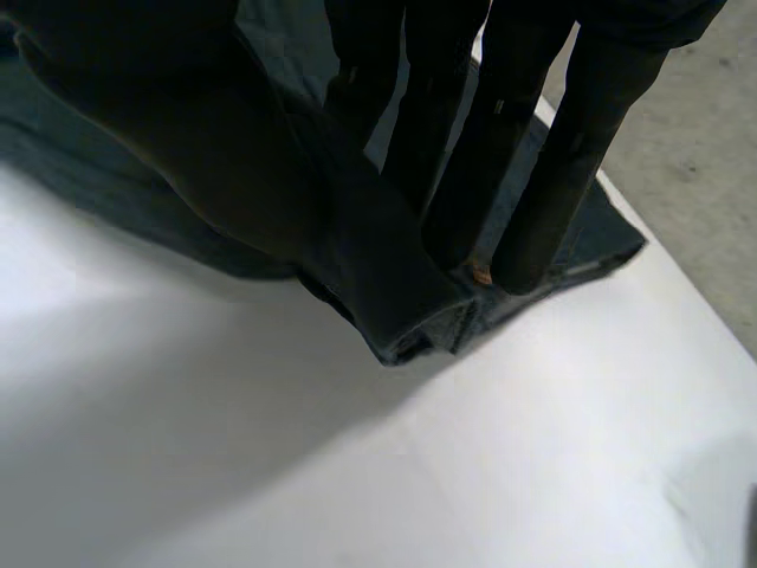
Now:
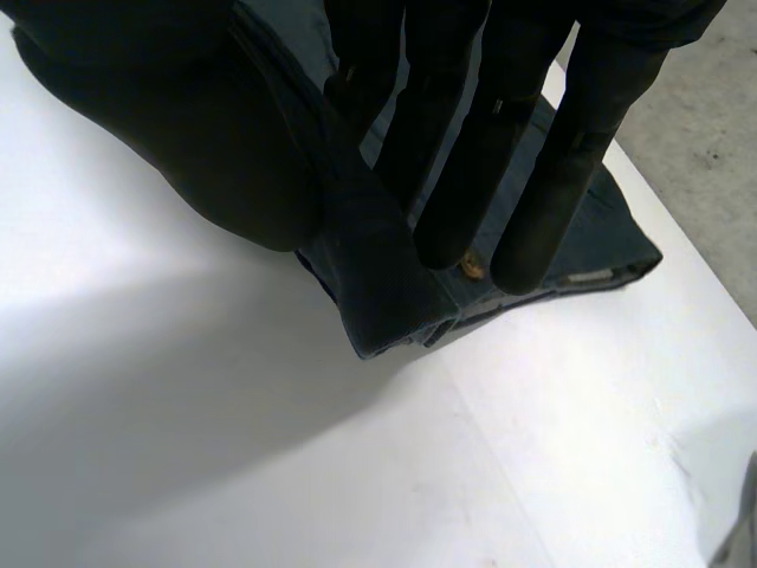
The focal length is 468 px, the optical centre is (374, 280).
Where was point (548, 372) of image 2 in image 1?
[518, 401]
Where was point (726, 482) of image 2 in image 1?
[727, 521]
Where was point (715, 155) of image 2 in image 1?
[691, 167]
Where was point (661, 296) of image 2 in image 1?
[644, 313]
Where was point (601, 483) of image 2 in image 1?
[584, 534]
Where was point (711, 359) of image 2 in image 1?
[700, 380]
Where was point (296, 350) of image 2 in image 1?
[190, 385]
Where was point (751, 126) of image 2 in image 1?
[725, 136]
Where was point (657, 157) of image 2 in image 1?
[632, 171]
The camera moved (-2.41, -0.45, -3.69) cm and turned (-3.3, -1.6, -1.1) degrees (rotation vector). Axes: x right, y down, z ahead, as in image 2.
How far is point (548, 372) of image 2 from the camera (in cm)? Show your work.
Same point in image 1: (518, 401)
Lens distortion: small
Corrected for the turn = (518, 401) rotated by (3.3, 1.6, 1.1) degrees = (528, 376)
Disparity in x = 528 - 548 = -20 px
Pixels from centre = 528 - 374 = 154 px
Depth = (focal length * move right - pixels from centre * move ahead) / disparity = (468 * (-2.41) - 154 * (-3.69)) / (-20) = (-1127.88 - (-568.26)) / (-20) = -559.62 / (-20) = 28.0 cm
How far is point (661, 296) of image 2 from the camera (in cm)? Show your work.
Same point in image 1: (644, 313)
Lens distortion: small
Corrected for the turn = (644, 313) rotated by (3.3, 1.6, 1.1) degrees = (660, 292)
Disparity in y = 292 - 296 = -4 px, too small to triangulate
Depth by eye ~ 44.4 cm
